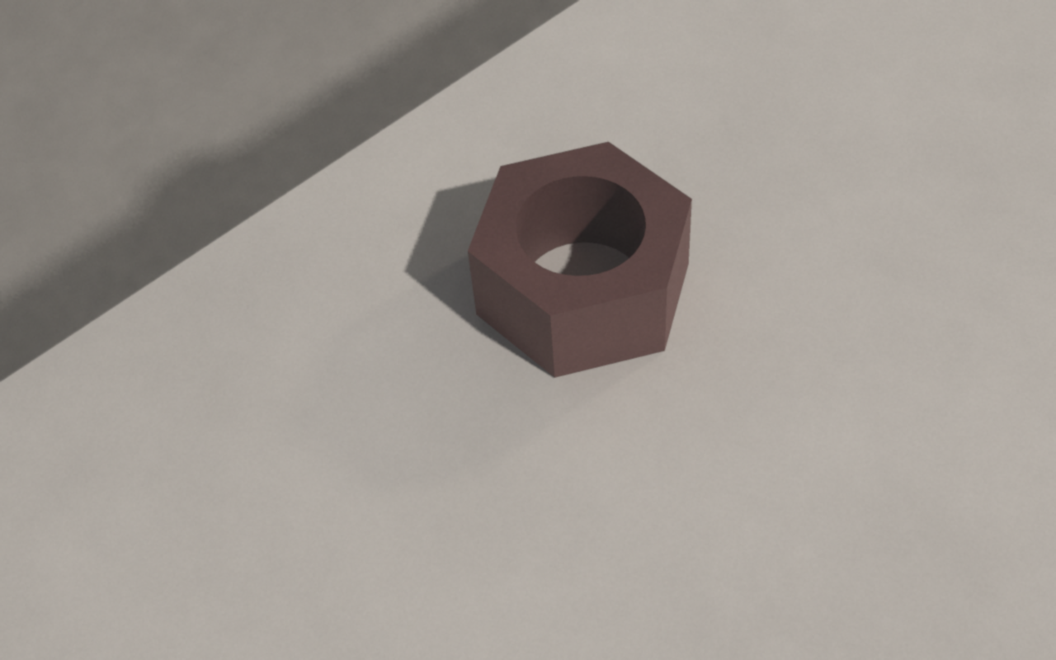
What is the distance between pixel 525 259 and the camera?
0.921 ft

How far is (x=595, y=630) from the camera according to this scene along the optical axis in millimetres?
258

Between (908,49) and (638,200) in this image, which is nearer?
(638,200)

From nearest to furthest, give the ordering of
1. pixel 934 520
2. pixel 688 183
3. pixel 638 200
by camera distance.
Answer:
pixel 934 520 → pixel 638 200 → pixel 688 183

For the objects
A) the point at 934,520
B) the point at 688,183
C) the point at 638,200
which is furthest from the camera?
the point at 688,183

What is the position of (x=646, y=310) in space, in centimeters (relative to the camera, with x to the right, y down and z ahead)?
(2.2, -0.4, 27.9)

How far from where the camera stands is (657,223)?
0.284m

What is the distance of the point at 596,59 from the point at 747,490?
0.116 metres

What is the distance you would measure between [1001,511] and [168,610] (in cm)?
14.9

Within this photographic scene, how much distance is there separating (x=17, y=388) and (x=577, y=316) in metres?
0.112

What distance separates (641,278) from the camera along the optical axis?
10.89 inches

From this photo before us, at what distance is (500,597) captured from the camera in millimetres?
262

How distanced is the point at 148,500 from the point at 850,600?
0.128 meters

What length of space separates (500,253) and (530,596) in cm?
6.4

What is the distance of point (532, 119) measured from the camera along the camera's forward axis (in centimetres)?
33.0

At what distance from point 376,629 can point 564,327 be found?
0.211ft

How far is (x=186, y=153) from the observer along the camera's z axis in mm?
1426

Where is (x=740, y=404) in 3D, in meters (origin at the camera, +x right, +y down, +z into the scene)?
(0.040, 0.014, 0.283)

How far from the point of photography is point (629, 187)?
0.290 metres

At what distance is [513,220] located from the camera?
0.286m

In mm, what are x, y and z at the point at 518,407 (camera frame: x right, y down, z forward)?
(-2, 15, 286)

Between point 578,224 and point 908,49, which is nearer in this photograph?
point 578,224
